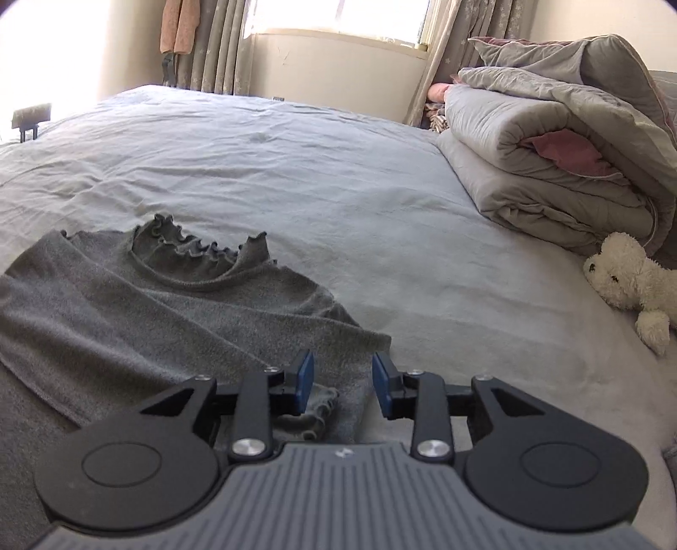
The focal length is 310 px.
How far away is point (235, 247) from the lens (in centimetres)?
28.8

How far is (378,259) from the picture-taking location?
317mm

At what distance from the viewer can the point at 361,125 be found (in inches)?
37.65

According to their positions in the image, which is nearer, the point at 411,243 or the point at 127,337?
the point at 127,337

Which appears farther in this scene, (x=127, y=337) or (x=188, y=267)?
(x=188, y=267)

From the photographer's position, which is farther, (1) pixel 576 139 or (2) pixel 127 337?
(1) pixel 576 139

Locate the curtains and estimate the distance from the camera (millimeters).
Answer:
[216, 42], 1687 millimeters

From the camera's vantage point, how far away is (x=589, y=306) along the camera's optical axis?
12.86 inches

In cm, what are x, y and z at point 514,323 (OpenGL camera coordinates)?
(17.1, -4.2, -27.6)

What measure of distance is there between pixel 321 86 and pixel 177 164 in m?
1.977

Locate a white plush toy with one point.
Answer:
[626, 279]

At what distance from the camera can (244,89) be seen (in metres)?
1.939

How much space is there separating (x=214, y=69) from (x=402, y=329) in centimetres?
247.6

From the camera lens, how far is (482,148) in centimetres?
50.7

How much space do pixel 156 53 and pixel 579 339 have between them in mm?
2816

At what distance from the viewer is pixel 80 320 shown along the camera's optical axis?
16.9 cm

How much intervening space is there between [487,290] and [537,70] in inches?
24.23

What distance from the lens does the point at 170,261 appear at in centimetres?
24.3

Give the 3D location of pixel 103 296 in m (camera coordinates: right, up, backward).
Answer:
(-0.183, -0.012, -0.191)
